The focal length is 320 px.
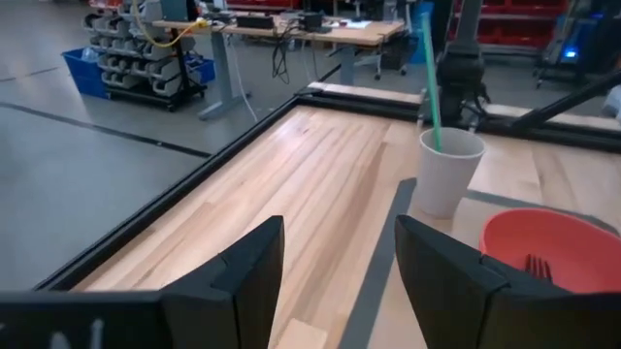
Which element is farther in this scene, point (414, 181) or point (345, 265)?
point (414, 181)

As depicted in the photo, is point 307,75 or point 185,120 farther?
point 307,75

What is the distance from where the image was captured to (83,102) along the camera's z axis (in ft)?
10.59

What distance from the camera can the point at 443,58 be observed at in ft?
2.04

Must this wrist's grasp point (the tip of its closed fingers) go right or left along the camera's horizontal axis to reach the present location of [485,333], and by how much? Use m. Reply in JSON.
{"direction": "right", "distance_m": 0.023}

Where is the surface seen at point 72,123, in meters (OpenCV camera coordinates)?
(-2.186, -0.487, 2.822)

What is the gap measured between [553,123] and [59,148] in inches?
120.93

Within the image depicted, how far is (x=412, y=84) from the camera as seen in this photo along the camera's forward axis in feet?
10.47

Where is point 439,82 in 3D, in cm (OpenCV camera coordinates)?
(26.8, -20.1, 66.6)

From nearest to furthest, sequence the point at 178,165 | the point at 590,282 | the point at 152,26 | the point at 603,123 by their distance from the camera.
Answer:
the point at 590,282 → the point at 603,123 → the point at 178,165 → the point at 152,26

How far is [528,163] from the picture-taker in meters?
0.57

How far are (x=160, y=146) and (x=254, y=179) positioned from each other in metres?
2.22

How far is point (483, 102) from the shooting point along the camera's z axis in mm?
790

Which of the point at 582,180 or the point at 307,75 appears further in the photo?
the point at 307,75

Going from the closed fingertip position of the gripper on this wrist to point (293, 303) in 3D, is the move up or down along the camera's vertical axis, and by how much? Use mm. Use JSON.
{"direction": "down", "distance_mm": 119}

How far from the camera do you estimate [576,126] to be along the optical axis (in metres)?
0.64

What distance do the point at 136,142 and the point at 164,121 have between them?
0.40 m

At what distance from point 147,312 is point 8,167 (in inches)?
121.04

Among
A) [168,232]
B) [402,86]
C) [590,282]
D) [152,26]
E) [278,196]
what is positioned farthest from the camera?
[402,86]

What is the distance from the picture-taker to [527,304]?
5.2 cm

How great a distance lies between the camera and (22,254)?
5.116 feet

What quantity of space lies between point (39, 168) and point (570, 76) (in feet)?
15.50

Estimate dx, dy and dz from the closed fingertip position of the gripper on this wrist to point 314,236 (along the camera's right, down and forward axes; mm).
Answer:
(-8, 60, 314)

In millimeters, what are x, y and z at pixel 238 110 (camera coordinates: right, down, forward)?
(-714, -641, 2994)

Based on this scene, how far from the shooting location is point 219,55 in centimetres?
282.9

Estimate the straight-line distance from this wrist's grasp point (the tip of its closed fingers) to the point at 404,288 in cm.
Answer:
28.3

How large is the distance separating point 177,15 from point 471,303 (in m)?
2.87
